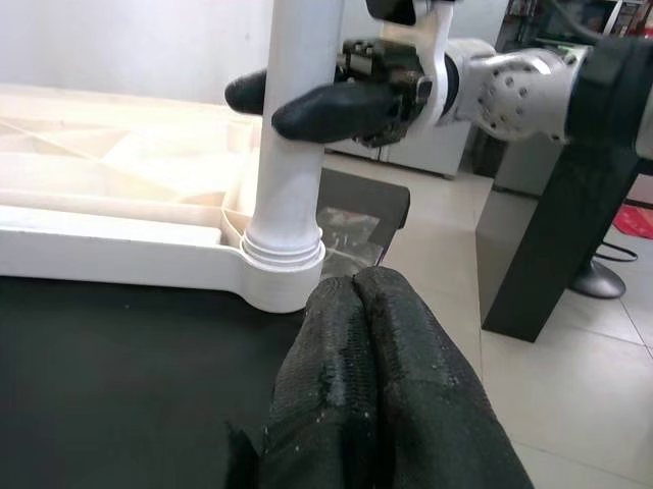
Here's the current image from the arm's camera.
Input: Distance, the surface at 482,94 to the dark cabinet at pixel 571,203, in mm? Return JSON.
Output: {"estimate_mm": 816}
Input: Work out how far the dark cabinet at pixel 571,203 is from the camera's viewpoint. I need it in mm. Return JSON.
Output: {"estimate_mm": 948}
Input: is the camera less than 100 mm away from the surface at 580,100
Return JSON.
Output: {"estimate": false}
Input: Could you estimate how far the surface at 288,240 is from the camera, in mm? Return JSON.
Output: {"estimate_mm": 262}
